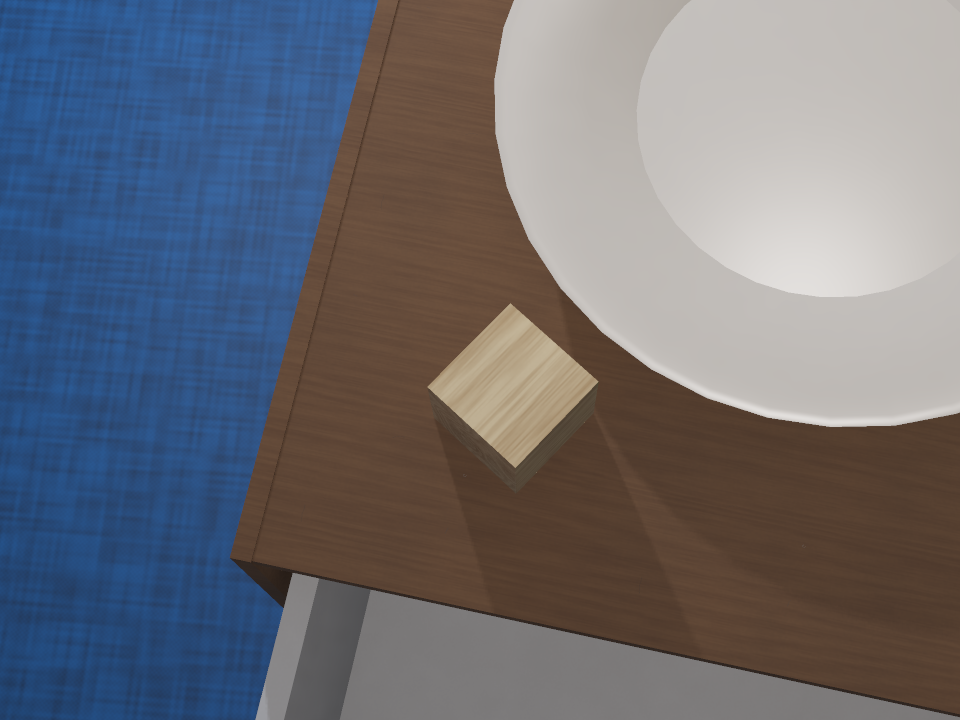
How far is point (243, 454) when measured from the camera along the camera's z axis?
77.3 cm

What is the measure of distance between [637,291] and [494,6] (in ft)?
0.34

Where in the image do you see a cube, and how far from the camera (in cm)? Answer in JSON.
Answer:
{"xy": [513, 397], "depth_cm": 40.3}

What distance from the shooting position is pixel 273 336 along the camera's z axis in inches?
31.10

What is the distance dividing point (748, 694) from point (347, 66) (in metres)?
0.42

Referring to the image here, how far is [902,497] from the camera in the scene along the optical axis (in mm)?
424

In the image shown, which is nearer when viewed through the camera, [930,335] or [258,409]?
[930,335]

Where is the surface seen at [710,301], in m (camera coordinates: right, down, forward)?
(0.063, -0.016, 0.432)

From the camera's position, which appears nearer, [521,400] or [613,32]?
[521,400]

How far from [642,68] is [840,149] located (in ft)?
0.20

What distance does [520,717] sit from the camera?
22.25 inches

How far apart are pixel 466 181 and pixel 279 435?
0.300ft

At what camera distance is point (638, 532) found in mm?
423

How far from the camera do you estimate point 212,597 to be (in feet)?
2.47

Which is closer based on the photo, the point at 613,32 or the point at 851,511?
the point at 851,511

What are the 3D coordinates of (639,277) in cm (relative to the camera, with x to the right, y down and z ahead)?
(4.4, -2.3, 43.1)

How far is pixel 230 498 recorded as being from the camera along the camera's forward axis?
2.514 ft

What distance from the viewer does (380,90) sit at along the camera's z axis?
1.521 feet
